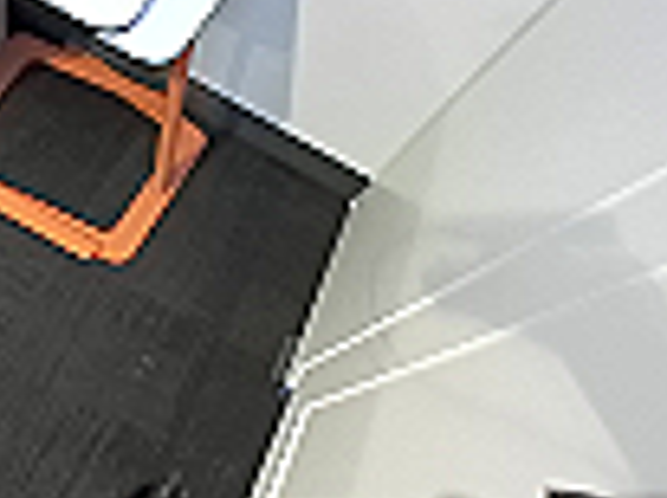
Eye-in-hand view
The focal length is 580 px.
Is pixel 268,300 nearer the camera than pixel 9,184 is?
no
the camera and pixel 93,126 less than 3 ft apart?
no
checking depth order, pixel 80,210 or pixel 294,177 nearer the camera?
pixel 80,210
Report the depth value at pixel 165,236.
4.1 ft
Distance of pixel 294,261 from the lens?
4.5 ft
